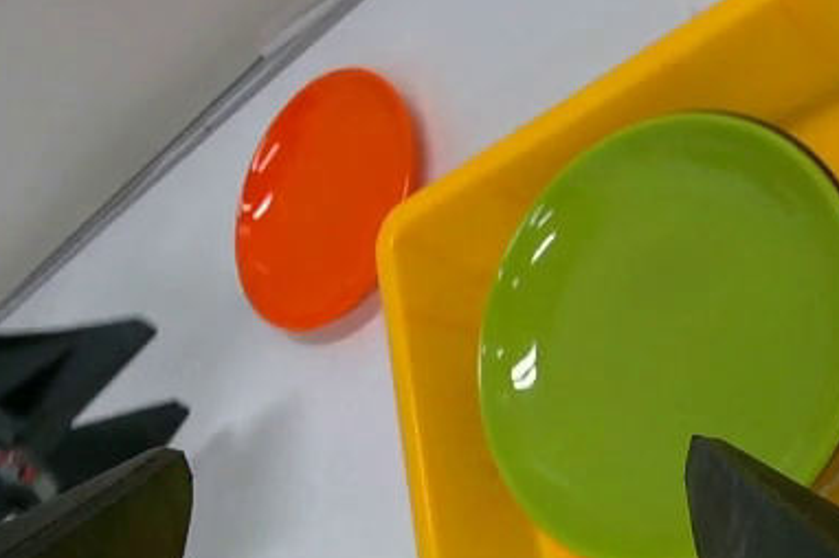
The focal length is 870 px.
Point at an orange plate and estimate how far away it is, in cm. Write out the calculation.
Position in the image: (334, 163)
Opposite edges: (273, 325), (371, 73)
Size in pixels = √((371 − 273)² + (325 − 73)²) = 270 px
Actual size ≈ 15.1 cm
Distance from the camera = focal length × actual size / size in pixels = 870 × 15.1 / 270 = 48.7 cm
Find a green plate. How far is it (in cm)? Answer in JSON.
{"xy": [679, 295], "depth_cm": 28.4}
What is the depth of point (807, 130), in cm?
31.6
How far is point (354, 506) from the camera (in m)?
0.44
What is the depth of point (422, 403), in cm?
34.3
